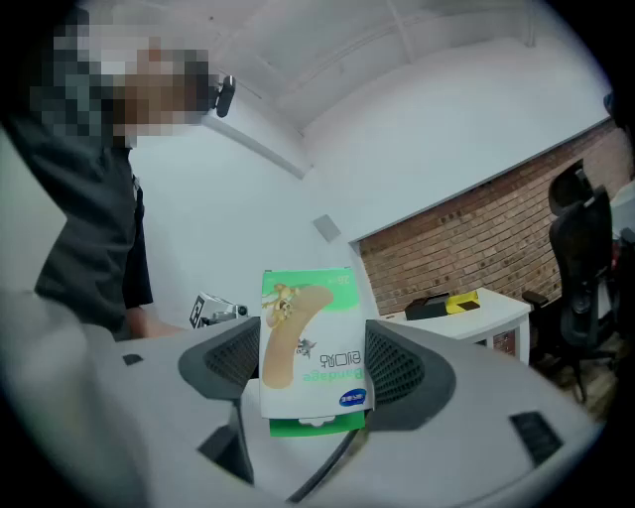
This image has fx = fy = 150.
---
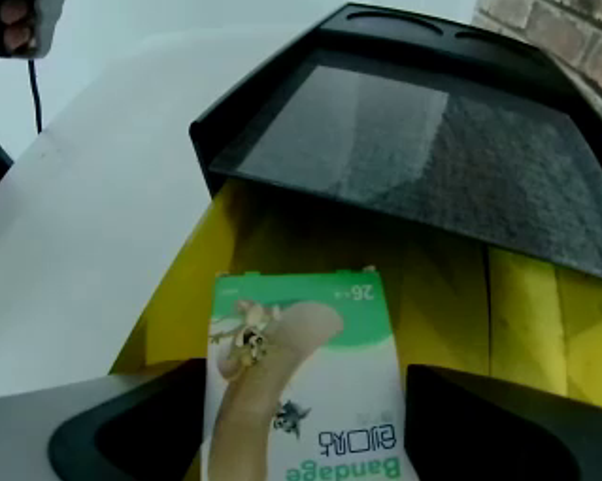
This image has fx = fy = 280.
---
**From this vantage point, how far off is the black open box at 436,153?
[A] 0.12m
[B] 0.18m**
A

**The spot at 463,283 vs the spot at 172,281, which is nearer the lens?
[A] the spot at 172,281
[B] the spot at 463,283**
A

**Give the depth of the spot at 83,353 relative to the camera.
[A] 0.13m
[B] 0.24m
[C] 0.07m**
A

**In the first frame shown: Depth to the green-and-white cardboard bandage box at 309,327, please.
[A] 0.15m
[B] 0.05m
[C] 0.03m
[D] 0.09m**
D

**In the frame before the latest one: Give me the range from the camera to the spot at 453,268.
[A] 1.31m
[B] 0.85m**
B

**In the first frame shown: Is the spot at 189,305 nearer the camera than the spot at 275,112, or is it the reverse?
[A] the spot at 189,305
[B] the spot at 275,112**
A

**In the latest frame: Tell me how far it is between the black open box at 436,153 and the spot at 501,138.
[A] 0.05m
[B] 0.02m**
A

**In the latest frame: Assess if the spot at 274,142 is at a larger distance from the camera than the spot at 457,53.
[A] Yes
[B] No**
B

